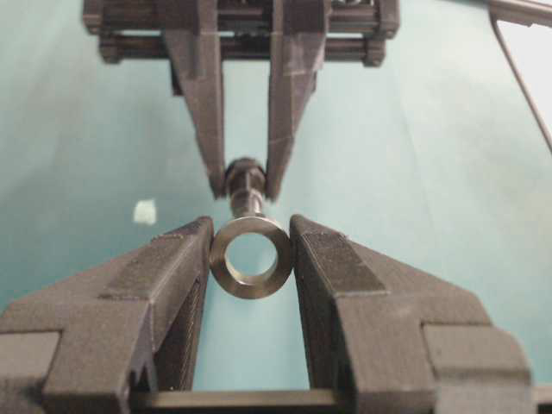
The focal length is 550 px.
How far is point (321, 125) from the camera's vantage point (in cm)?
40.0

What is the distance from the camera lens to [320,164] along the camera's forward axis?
0.375 m

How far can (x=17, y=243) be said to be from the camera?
28.6 cm

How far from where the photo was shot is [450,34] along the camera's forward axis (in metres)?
0.530

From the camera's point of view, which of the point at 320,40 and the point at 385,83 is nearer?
the point at 320,40

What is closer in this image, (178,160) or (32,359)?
(32,359)

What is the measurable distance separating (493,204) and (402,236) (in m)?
0.086

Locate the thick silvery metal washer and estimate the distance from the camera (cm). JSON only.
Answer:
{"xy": [252, 256], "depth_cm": 31.6}

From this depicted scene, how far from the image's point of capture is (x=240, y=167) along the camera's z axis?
8.44 inches

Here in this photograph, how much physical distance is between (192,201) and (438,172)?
182mm

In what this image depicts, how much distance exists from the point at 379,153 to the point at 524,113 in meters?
0.166

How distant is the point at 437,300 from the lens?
0.084 meters

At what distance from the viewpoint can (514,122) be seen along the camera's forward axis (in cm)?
45.9

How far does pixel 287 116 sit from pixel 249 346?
0.128 meters

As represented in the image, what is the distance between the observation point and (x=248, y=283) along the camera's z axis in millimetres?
163

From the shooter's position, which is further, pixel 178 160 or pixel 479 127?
pixel 479 127

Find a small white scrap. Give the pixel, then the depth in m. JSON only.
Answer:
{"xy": [145, 210], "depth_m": 0.318}

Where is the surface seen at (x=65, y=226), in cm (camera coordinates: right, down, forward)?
(-11.0, 1.2, 29.9)

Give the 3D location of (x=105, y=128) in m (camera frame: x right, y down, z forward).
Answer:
(-0.102, -0.048, 0.351)
